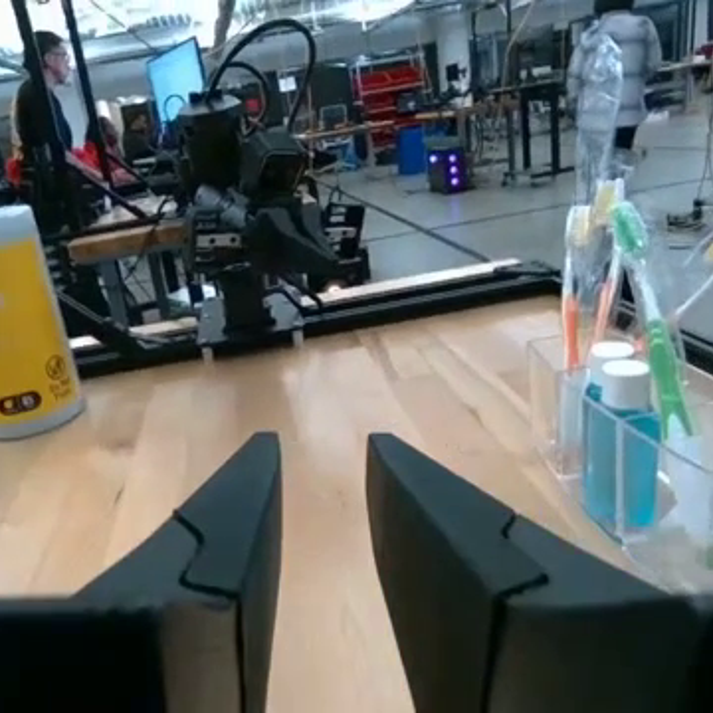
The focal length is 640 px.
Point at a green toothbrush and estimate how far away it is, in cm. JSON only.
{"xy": [626, 220], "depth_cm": 33.8}
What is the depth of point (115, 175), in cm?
302.4
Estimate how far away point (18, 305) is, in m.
0.596
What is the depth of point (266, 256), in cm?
56.5
